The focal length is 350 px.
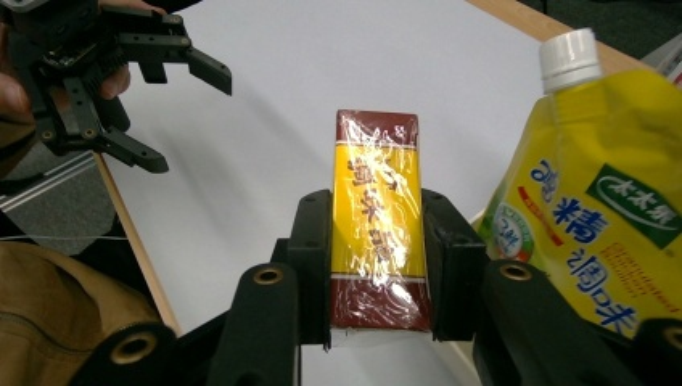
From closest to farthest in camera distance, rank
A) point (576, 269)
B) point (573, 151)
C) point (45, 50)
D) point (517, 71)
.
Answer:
1. point (573, 151)
2. point (576, 269)
3. point (45, 50)
4. point (517, 71)

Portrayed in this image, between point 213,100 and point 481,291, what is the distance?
429 mm

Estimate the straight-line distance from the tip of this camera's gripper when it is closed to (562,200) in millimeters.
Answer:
107

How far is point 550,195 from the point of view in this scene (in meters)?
0.17

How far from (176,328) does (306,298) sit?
27.8cm

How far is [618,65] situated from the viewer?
411 millimetres

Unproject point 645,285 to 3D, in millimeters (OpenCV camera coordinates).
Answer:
(121, 37, 138)

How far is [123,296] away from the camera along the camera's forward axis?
33.8 centimetres

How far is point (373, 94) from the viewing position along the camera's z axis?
1.356ft

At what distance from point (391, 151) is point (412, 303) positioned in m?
0.04

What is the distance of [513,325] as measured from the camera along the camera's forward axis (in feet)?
0.19

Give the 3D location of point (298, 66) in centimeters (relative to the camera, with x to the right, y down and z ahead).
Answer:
(-5.4, -16.3, 45.2)

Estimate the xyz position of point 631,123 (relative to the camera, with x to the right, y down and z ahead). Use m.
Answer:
(0.103, -0.025, 0.123)

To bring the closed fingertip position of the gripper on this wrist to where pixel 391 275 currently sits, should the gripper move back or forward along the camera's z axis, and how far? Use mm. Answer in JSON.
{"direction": "back", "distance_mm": 24}

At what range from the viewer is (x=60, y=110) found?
0.23 metres

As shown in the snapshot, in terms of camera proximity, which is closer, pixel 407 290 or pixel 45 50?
pixel 407 290

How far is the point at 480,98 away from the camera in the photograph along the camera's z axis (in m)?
0.39

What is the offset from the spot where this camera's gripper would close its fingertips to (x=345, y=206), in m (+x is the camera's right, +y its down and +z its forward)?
(-0.008, -0.003, -0.017)

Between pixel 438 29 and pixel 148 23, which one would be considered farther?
pixel 438 29

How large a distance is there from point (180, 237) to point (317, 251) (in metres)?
0.31

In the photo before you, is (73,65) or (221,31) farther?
(221,31)

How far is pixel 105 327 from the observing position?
0.31 metres

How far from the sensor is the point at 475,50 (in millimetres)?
433

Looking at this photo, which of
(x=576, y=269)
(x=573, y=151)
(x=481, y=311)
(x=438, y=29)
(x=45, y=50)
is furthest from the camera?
(x=438, y=29)

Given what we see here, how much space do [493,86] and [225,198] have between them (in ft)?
1.06

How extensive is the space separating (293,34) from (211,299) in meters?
0.37

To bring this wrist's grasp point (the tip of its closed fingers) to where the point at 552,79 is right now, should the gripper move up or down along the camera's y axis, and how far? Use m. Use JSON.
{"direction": "up", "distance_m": 0.054}
